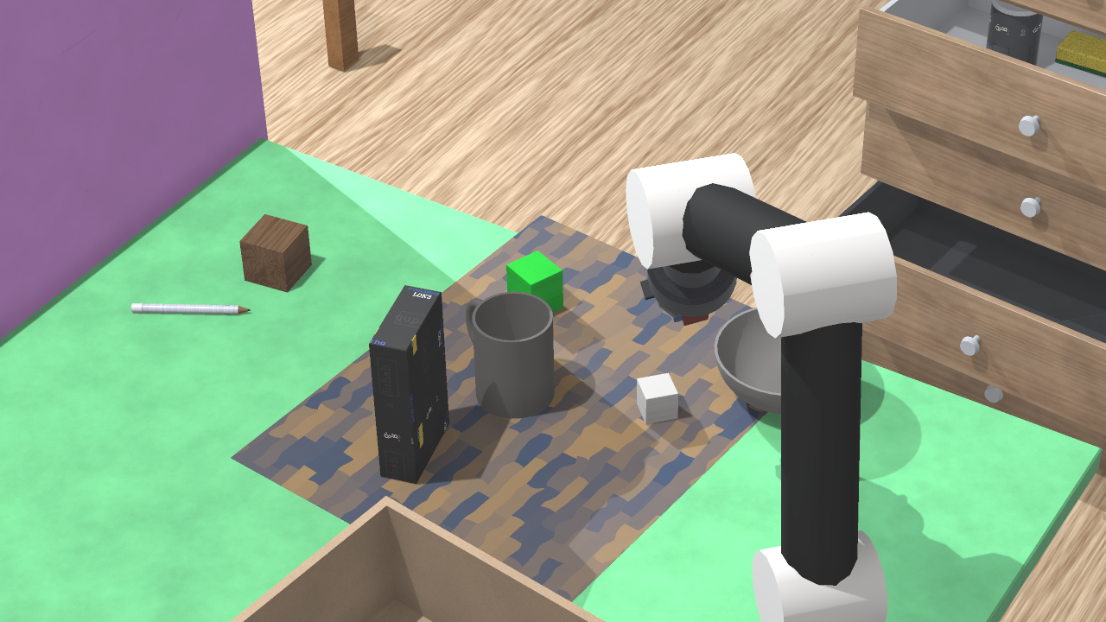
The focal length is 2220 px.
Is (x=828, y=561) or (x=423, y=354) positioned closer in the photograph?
(x=828, y=561)

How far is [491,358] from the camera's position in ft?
7.129

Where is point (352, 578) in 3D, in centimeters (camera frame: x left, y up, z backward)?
(17.5, -23.5, -194.9)

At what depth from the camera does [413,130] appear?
3988 millimetres

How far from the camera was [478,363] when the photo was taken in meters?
2.196

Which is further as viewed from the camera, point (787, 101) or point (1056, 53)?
point (787, 101)

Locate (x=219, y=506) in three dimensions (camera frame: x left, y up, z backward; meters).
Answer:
(0.318, -0.187, -2.122)

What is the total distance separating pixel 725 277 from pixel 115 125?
2.655 feet

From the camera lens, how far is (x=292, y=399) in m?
2.243

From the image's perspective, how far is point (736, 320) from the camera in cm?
224.9

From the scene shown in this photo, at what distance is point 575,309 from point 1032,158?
3.086 feet

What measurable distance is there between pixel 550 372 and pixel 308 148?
1.827 metres

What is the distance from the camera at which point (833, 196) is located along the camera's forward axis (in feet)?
12.493

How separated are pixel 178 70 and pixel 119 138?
107mm

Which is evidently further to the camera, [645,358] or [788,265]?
[645,358]

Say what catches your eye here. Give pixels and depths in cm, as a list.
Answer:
- pen (187, 308): 234.8 cm

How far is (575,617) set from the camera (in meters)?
1.842

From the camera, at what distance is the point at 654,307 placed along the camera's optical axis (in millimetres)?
2349
